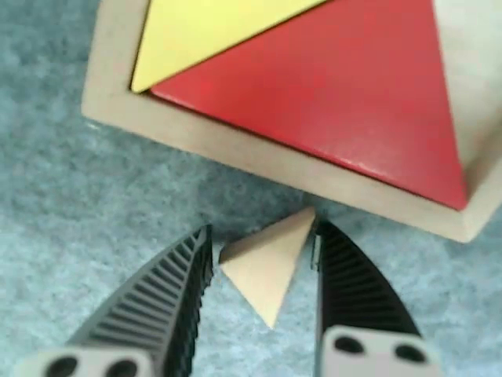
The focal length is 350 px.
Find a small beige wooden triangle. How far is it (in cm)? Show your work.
Position in the image: (265, 267)
Edge pixels: (230, 243), (295, 268)
Apparent size = sqrt((295 - 230)^2 + (268 - 243)^2) = 70 px
True size: about 2.4 cm
Depth = focal length * true size / apparent size = 350 * 2.4 / 70 = 12.0 cm
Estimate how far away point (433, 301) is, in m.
0.14
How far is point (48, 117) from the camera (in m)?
0.10
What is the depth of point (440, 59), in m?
0.09
